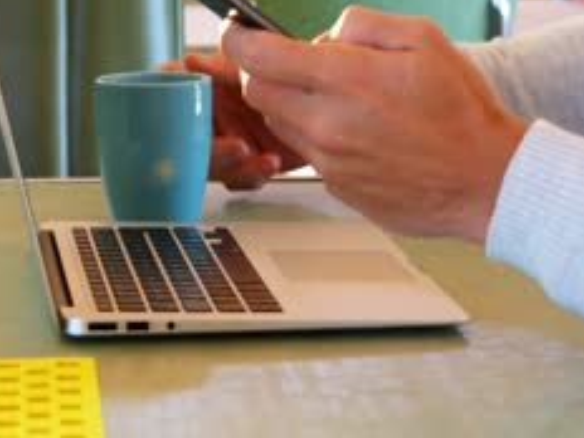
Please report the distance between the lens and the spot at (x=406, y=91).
1.52 m
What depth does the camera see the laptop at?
1.64 m
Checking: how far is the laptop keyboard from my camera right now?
1.60 m
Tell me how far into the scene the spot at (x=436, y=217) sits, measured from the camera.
1.53 m
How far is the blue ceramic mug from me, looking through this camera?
1.76 m
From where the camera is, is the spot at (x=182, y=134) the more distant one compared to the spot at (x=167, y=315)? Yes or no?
Yes
